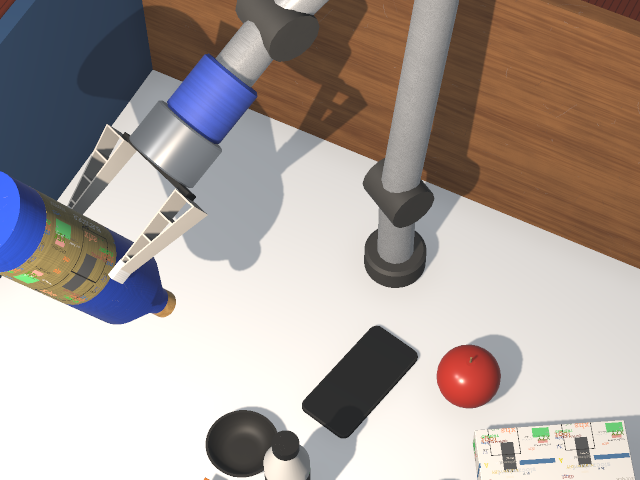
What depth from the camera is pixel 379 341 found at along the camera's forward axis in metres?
1.98

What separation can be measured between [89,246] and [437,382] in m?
0.52

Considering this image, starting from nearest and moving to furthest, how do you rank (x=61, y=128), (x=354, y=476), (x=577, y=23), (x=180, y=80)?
(x=577, y=23), (x=354, y=476), (x=61, y=128), (x=180, y=80)

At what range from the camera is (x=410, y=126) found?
1.79 meters

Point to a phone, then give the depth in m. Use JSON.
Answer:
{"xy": [359, 381], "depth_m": 1.951}

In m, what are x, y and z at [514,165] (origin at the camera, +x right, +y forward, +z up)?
(0.239, 1.999, 0.091)

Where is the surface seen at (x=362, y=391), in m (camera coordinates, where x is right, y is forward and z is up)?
(0.051, 1.944, -0.181)

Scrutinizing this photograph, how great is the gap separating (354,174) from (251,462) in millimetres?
432

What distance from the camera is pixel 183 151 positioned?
159.5 cm

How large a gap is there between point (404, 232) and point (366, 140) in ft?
0.67

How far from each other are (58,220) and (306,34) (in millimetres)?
306

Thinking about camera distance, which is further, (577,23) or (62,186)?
(62,186)

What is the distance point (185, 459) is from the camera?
75.08 inches

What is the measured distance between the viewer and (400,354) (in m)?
1.97

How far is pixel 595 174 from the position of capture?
193.5cm

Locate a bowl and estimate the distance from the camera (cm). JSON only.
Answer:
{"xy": [240, 443], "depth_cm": 191.3}

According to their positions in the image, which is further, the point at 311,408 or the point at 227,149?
the point at 227,149

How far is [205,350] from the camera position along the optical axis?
6.516 ft

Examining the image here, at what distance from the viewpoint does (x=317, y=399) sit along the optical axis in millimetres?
1939
